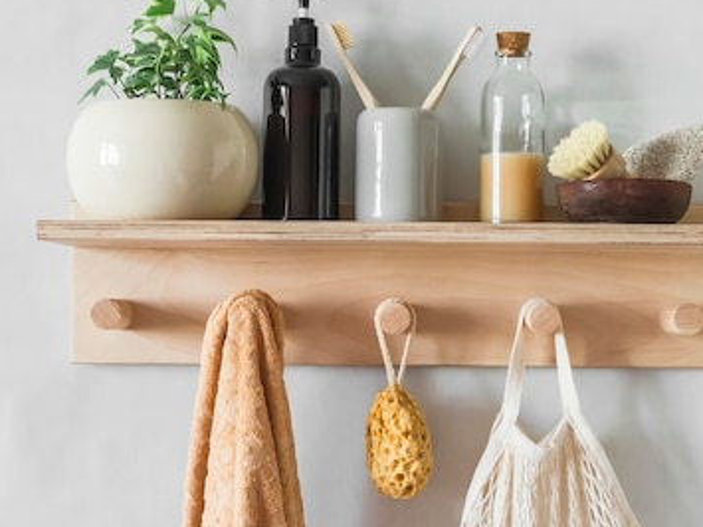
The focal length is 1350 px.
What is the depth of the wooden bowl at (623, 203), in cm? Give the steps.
Opposite edges: (557, 200), (691, 200)
True size across the line of sight ≈ 10.6 cm
Size in pixels = 691 - 557 = 134 px
Distance = focal length × true size / size in pixels = 1350 × 10.6 / 134 = 106.8 cm
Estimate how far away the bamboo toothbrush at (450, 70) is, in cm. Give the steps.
Opposite edges: (481, 26), (424, 111)
True size across the line of sight ≈ 8.4 cm
Size in pixels = √((481 - 424)² + (111 - 26)²) = 102 px
Distance = focal length × true size / size in pixels = 1350 × 8.4 / 102 = 111.2 cm
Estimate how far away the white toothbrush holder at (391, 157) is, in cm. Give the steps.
Opposite edges: (396, 106), (396, 223)
True size across the line of sight ≈ 9.4 cm
Size in pixels = 223 - 106 = 117 px
Distance = focal length × true size / size in pixels = 1350 × 9.4 / 117 = 108.5 cm
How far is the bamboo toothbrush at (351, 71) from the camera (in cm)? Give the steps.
Opposite edges: (334, 23), (371, 109)
True size across the line of sight ≈ 7.8 cm
Size in pixels = √((371 - 334)² + (109 - 23)²) = 94 px
Distance = focal length × true size / size in pixels = 1350 × 7.8 / 94 = 112.0 cm
